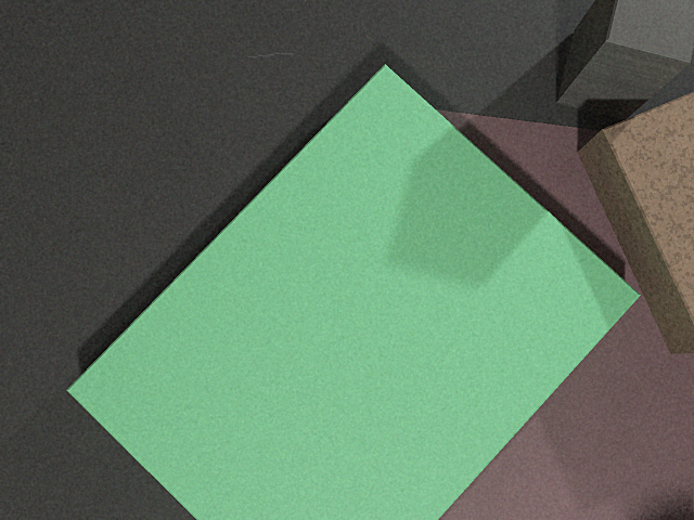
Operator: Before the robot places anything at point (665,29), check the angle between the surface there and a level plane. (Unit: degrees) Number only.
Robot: 0
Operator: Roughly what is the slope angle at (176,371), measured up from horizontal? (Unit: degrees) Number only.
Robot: 0
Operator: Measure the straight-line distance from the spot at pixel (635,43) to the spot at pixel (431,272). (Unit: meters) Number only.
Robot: 0.117
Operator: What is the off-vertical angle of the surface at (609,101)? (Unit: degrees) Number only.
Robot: 0
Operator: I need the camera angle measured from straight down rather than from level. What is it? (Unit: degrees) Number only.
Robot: 7
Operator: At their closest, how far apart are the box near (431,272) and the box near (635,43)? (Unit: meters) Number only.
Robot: 0.046
